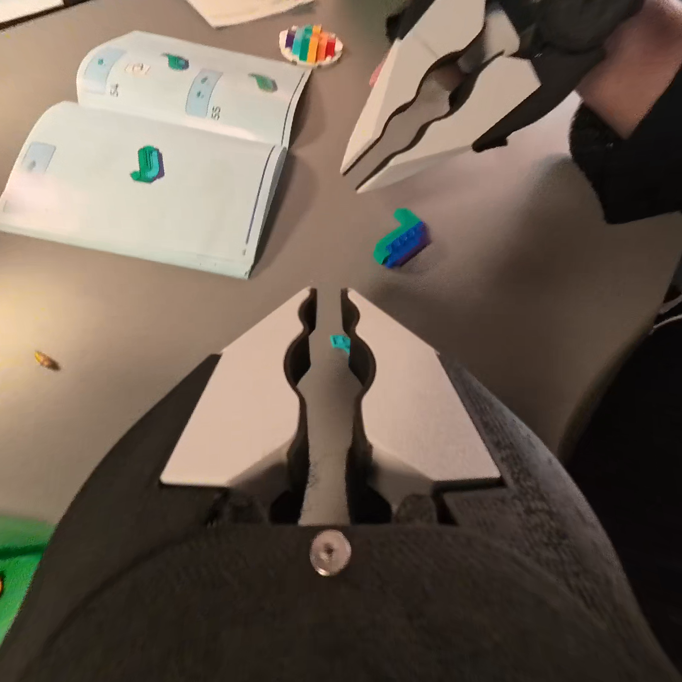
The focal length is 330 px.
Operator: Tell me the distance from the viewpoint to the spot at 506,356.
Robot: About 22.8 cm.
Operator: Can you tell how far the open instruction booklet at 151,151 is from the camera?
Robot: About 22.8 cm.
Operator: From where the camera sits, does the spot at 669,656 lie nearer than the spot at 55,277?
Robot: Yes.
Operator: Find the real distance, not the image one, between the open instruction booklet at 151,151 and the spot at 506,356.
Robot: About 28.6 cm.
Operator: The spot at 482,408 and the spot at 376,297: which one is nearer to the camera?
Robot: The spot at 482,408.
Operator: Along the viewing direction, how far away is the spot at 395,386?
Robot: About 8.6 cm.
